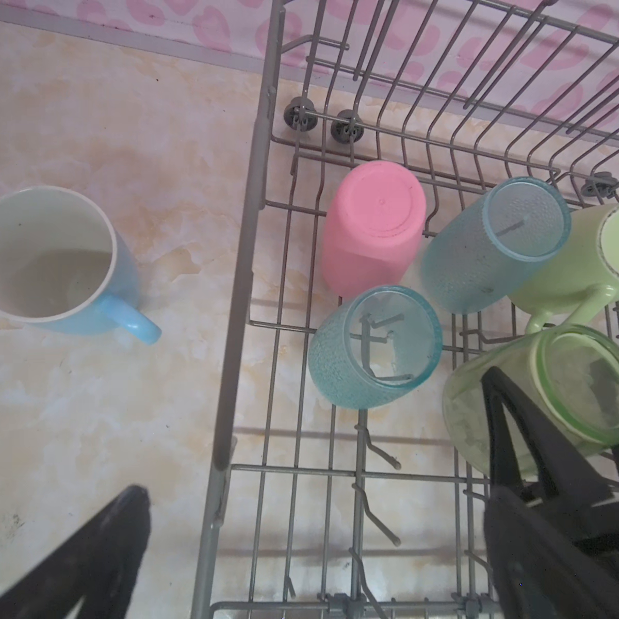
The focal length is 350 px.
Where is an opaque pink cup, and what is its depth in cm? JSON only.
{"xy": [375, 217], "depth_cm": 22.2}
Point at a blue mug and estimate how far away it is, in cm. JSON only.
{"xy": [25, 248], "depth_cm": 24.8}
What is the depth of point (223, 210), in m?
0.35
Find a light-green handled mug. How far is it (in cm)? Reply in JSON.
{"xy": [613, 259], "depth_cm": 24.9}
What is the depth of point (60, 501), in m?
0.27
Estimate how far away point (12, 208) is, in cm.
22.2
